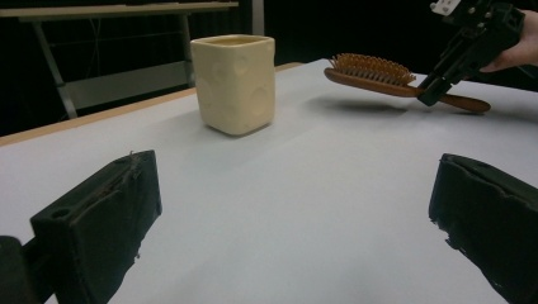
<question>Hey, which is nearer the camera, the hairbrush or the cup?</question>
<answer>The cup.</answer>
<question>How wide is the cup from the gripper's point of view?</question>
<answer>Roughly 3.9 in.</answer>
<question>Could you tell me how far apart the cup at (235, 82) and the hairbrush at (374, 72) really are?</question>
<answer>Roughly 8.2 in.</answer>
